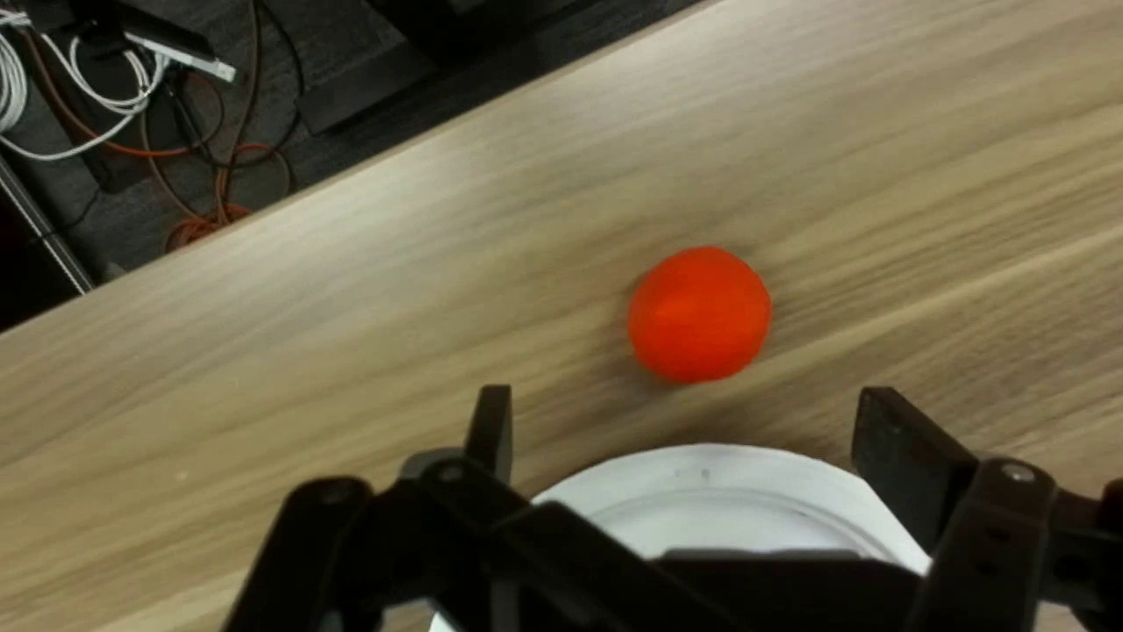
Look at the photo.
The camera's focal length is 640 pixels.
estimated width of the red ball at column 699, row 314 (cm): 4.5
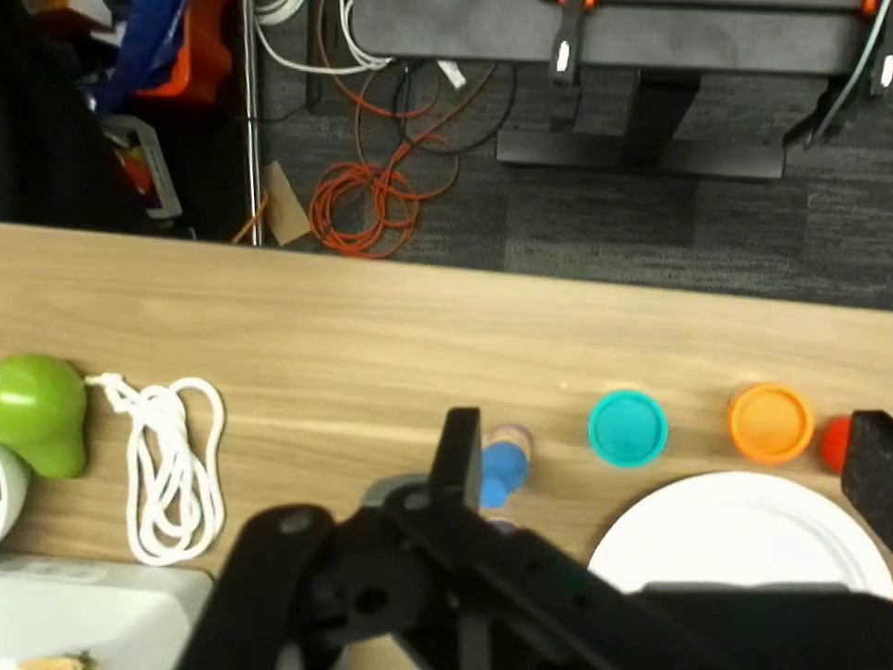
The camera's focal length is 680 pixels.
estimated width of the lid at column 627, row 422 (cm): 5.0
